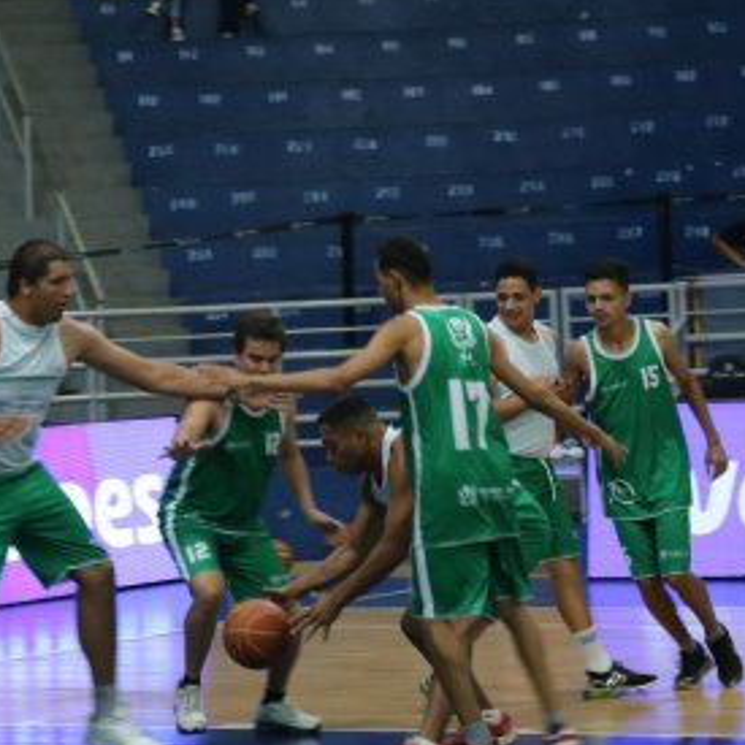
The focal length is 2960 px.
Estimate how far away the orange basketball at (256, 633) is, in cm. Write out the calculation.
Opposite edges: (257, 597), (256, 669)
Physical span ≈ 27.6 cm
Span in pixels = √((257 − 256)² + (669 − 597)²) = 72 px
Distance from the camera = focal length × physical span ÷ span in pixels = 2960 × 27.6 ÷ 72 = 1134.7 cm
